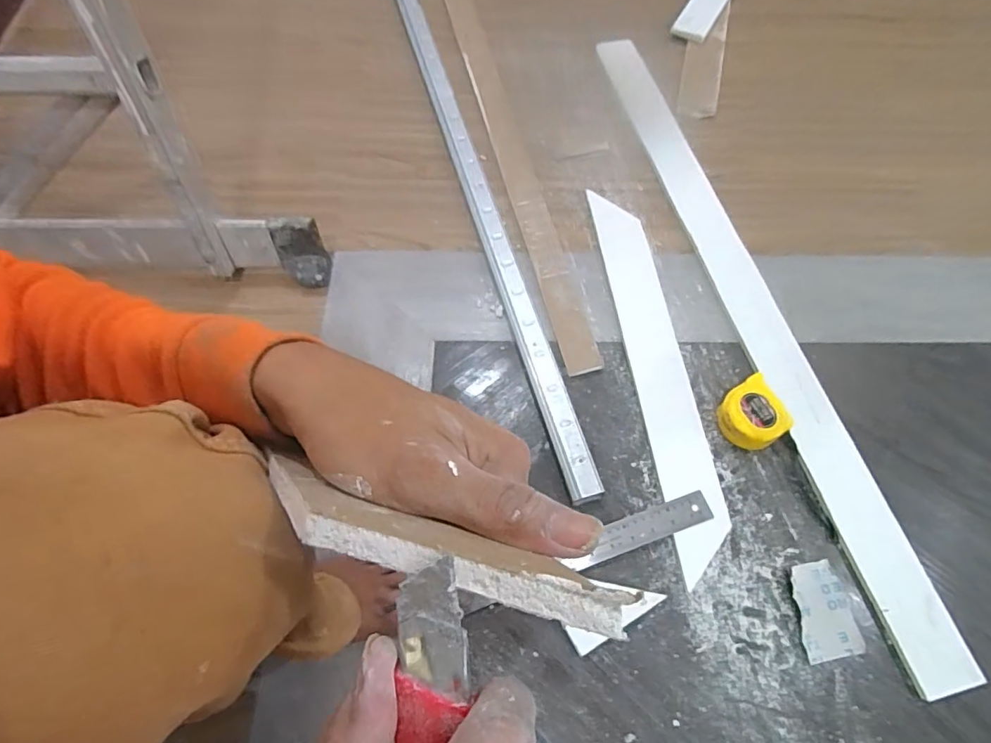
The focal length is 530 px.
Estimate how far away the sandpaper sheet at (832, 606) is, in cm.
58.3
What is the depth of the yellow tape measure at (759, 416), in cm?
65.7
